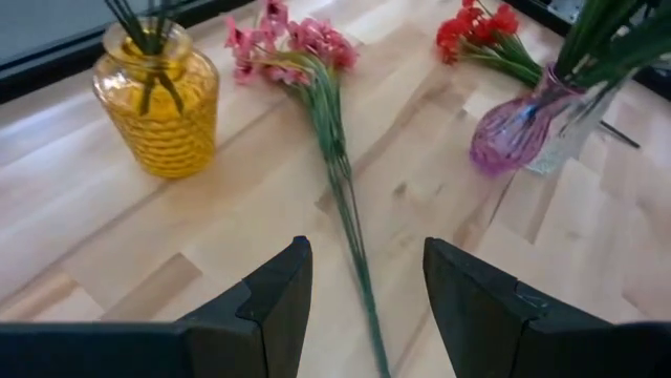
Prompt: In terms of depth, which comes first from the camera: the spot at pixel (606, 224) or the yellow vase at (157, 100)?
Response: yellow vase at (157, 100)

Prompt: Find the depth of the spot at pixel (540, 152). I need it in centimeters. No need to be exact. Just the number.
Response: 35

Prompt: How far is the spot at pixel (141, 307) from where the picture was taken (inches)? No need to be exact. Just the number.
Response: 8

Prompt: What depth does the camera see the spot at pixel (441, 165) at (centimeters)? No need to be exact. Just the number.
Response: 34

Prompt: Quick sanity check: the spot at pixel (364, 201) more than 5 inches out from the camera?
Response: Yes

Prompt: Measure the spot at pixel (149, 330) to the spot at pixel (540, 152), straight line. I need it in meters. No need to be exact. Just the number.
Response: 0.39

